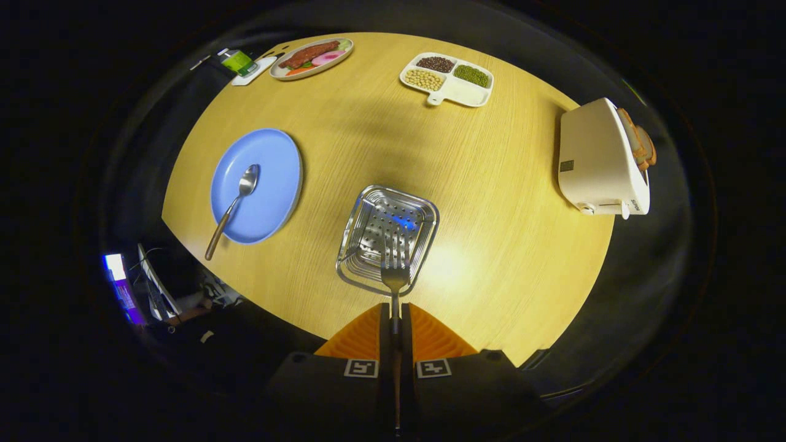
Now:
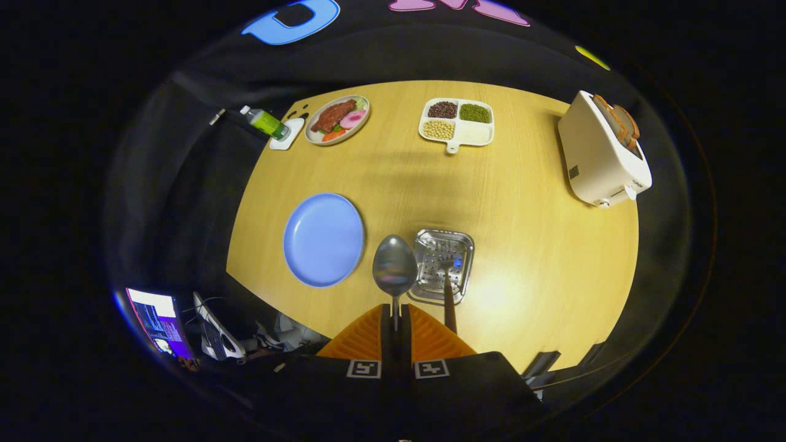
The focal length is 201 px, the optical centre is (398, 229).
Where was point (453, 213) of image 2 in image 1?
[416, 171]
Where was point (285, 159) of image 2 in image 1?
[241, 95]
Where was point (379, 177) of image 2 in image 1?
[336, 117]
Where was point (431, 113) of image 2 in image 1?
[421, 63]
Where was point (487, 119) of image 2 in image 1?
[485, 84]
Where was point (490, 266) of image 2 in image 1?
[447, 243]
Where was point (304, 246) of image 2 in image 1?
[233, 189]
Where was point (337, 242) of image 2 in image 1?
[268, 189]
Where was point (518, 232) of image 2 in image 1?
[488, 211]
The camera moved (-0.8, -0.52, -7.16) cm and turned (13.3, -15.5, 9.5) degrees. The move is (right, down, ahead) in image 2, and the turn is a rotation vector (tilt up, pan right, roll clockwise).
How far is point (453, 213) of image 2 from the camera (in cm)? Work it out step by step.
Same point in image 1: (416, 171)
Lens distortion: too large to triangulate
Depth by eye ≈ 34.7 cm
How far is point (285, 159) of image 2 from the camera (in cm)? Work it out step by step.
Same point in image 1: (241, 95)
Lens distortion: too large to triangulate
Depth by eye ≈ 52.3 cm
